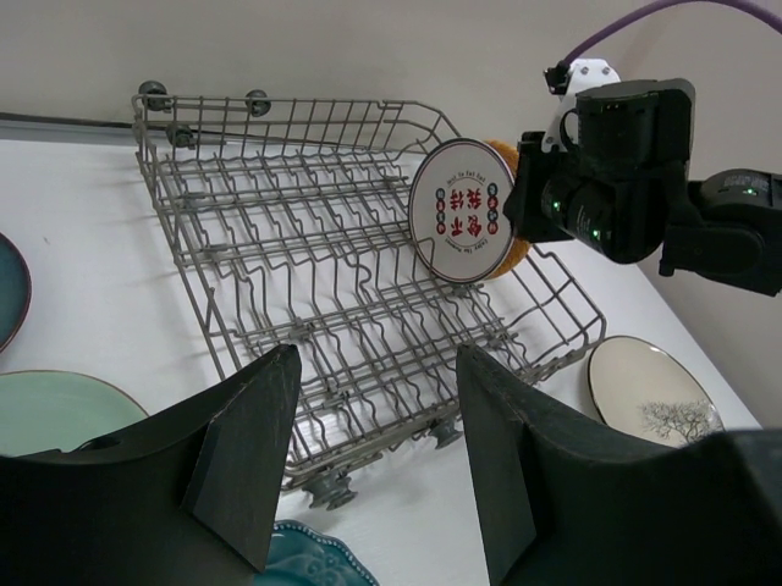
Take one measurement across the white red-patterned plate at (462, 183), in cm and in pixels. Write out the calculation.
Real size ≈ 17.8 cm
Edge pixels: (460, 138), (460, 282)
Size in pixels = 282 − 138 = 144 px
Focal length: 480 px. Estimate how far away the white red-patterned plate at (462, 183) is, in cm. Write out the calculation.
Depth = focal length × real size / size in pixels = 480 × 17.8 / 144 = 59.3 cm
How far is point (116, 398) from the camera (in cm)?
40.0
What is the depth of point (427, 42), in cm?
67.5
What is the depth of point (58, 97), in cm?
55.1
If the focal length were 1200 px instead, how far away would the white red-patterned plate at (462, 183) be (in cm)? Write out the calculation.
Depth = focal length × real size / size in pixels = 1200 × 17.8 / 144 = 148.3 cm
